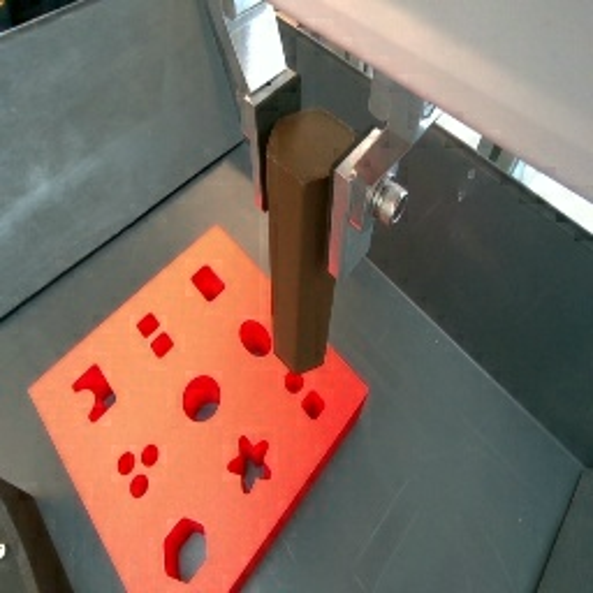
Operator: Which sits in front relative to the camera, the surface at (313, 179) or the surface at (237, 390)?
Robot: surface at (313, 179)
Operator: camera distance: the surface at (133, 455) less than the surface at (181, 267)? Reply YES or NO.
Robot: YES
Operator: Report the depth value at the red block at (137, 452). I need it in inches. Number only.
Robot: 12.4
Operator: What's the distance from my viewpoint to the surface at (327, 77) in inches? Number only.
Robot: 15.9
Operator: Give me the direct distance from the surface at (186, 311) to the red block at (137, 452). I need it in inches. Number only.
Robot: 4.5
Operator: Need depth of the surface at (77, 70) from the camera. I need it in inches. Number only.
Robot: 17.4
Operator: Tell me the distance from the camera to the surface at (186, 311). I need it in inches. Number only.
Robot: 14.9
